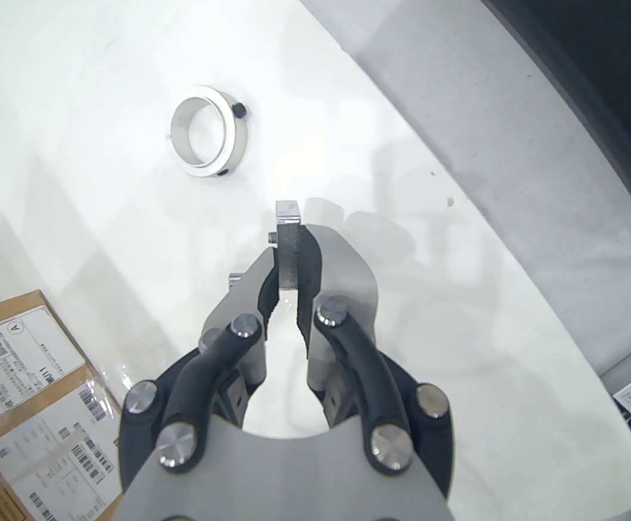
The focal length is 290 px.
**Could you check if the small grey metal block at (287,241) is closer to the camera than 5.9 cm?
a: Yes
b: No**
b: No

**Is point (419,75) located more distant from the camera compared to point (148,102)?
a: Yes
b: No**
a: Yes

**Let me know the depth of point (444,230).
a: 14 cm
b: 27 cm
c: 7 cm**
a: 14 cm

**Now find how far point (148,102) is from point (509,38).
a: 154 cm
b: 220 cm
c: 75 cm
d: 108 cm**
c: 75 cm

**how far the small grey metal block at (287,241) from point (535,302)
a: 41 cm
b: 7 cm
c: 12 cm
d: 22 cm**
c: 12 cm

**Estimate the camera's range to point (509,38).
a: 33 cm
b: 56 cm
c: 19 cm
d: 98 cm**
b: 56 cm

